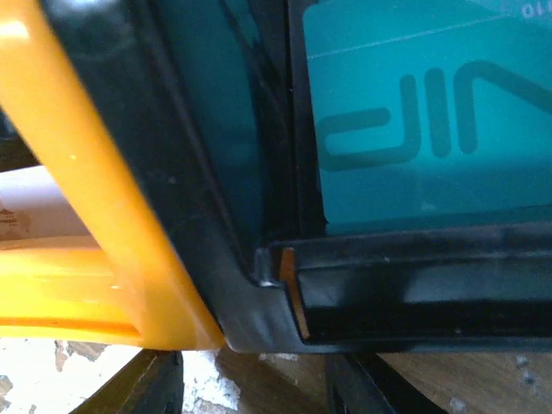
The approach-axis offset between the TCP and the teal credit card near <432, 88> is 1.8 cm.
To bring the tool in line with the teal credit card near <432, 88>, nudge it right.
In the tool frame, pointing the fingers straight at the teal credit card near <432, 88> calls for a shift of 4.1 cm to the right and 6.3 cm up.
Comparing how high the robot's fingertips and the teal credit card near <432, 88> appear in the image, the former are lower.
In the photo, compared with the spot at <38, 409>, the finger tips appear higher.
